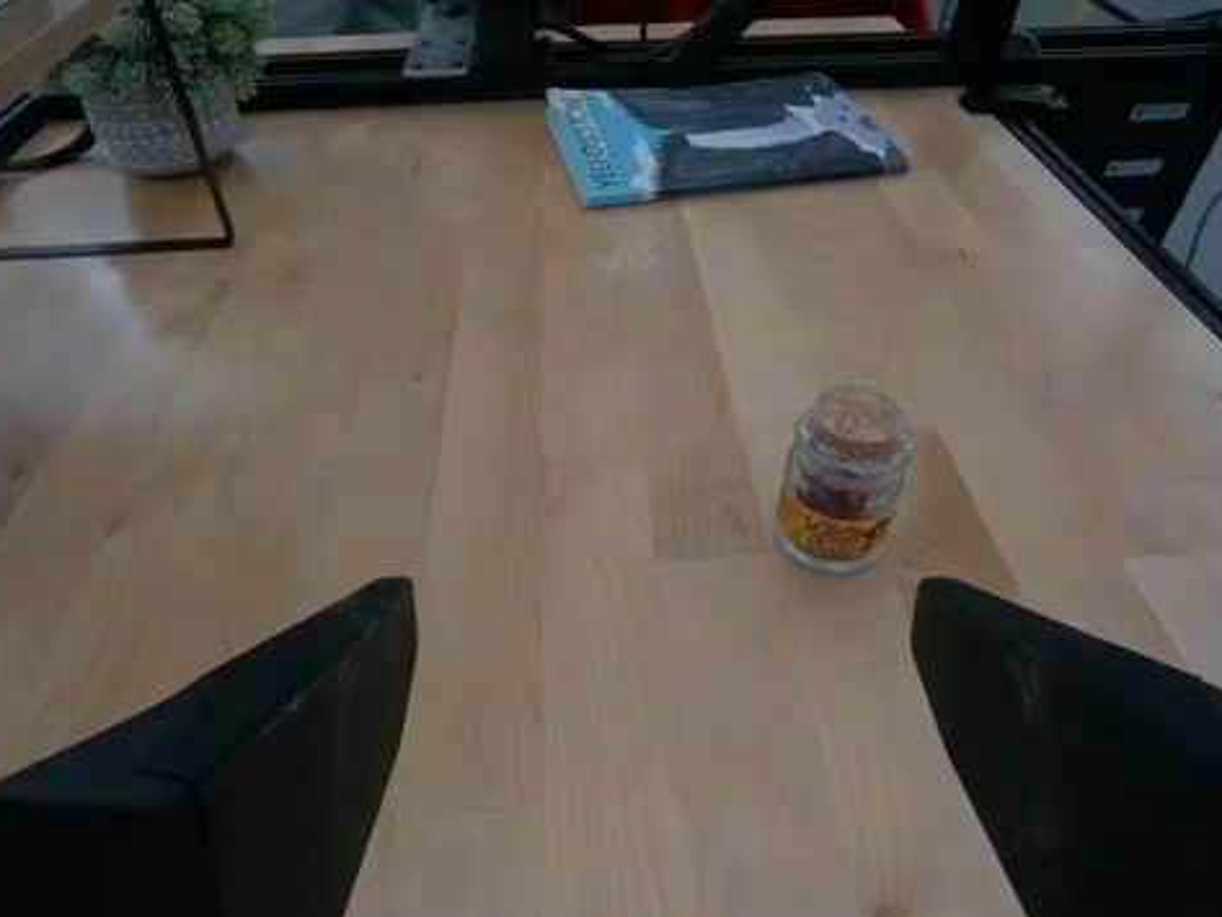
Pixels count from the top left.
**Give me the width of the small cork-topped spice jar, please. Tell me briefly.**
In reality, the small cork-topped spice jar is 39 millimetres wide.

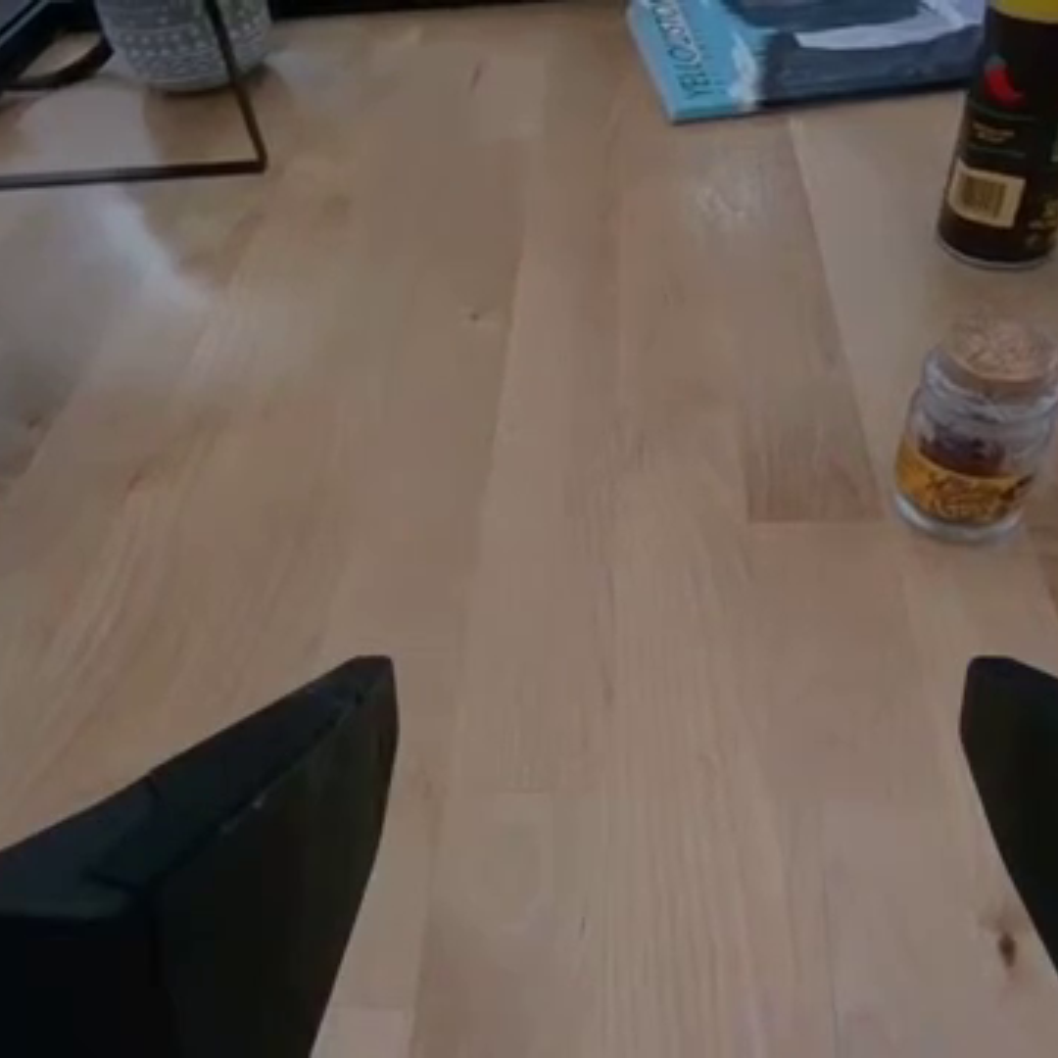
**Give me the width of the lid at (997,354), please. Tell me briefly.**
In reality, the lid at (997,354) is 30 millimetres wide.

